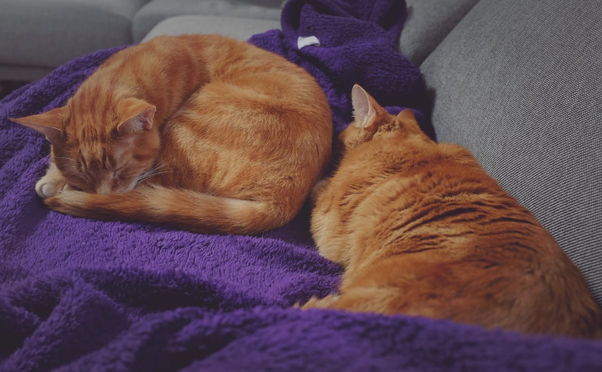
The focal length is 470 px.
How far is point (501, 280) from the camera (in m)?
0.40
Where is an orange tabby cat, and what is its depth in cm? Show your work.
Pixel: (189, 138)
Endpoints: (13, 119), (331, 129)
Size in pixels = √((331 − 13)² + (129 − 119)²) = 318 px
True size ≈ 40.0 cm
Distance from the camera = focal length × true size ÷ size in pixels = 470 × 40.0 ÷ 318 = 59.1 cm
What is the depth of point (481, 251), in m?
0.44
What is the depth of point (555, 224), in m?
0.49
